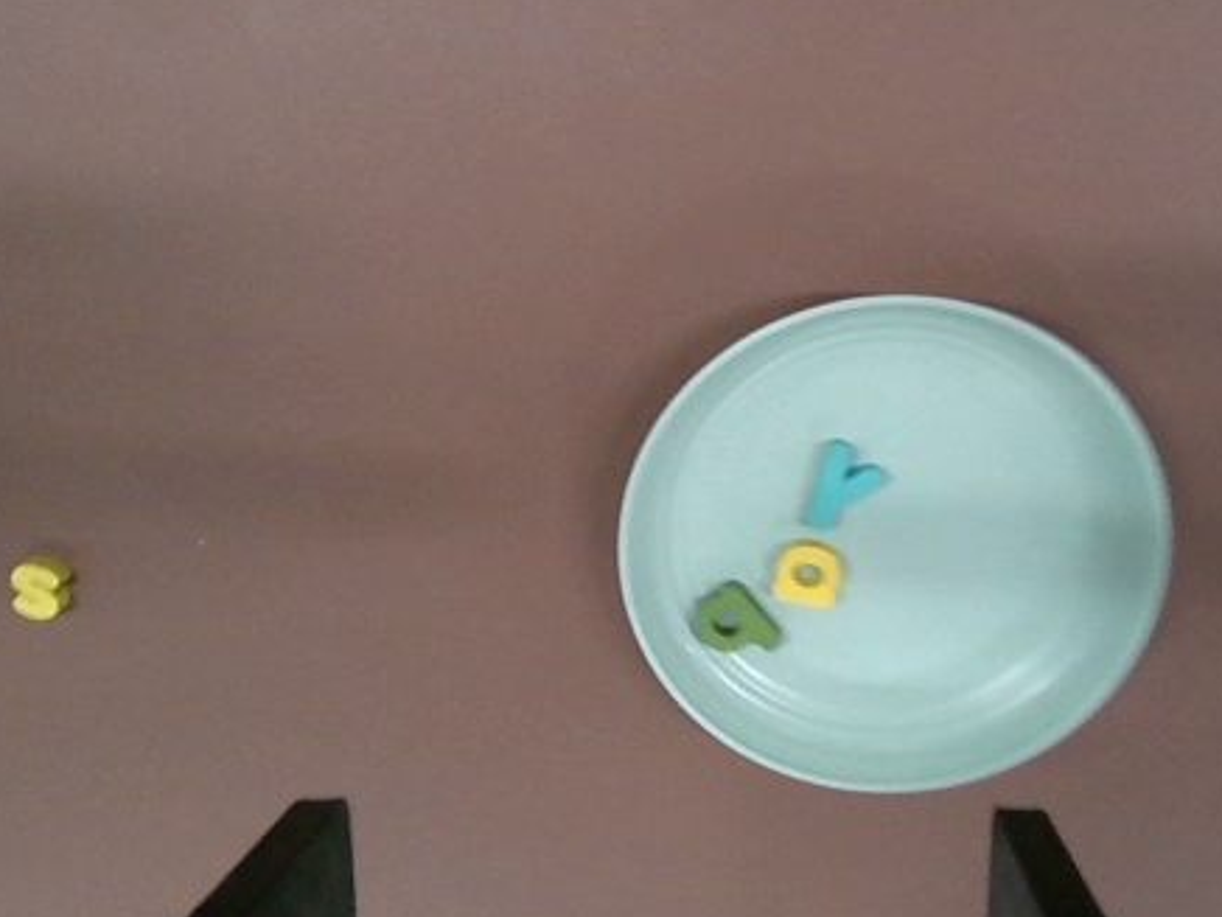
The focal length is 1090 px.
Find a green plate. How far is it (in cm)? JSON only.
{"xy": [999, 607], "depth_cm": 42.1}
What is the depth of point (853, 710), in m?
0.44
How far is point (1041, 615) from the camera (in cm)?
41.9
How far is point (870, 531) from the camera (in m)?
0.41
